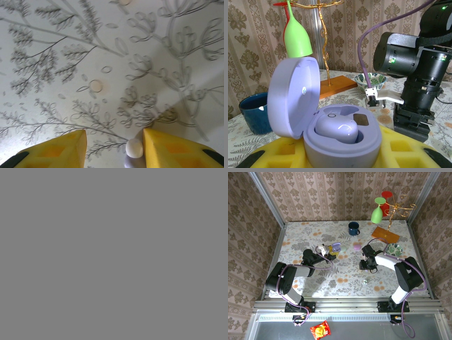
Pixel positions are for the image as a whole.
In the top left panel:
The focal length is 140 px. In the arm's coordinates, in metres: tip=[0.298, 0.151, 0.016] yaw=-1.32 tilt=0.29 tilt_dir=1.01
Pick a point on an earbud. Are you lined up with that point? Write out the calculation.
Earbud: pixel (134, 148)
Where the gripper would land: (116, 131)
Offset right in the image ~ 0.013 m
Offset up in the image ~ -0.010 m
Image right, in the arm's axes = (cos(yaw), sin(yaw)) = (cos(-1.32), sin(-1.32)) = (0.248, -0.969)
Image up, in the arm's axes = (-sin(yaw), cos(yaw)) = (0.969, 0.248)
Move = offset right * image right + offset up * image up = 0.013 * (0.248, -0.969) + (-0.010) * (0.969, 0.248) = (-0.006, -0.015) m
New position = tip + move = (0.298, 0.151) + (-0.006, -0.015) = (0.292, 0.136) m
Length of the move = sqrt((-0.006)**2 + (-0.015)**2) = 0.016 m
Lined up (within 0.02 m)? 0.016 < 0.02, so yes
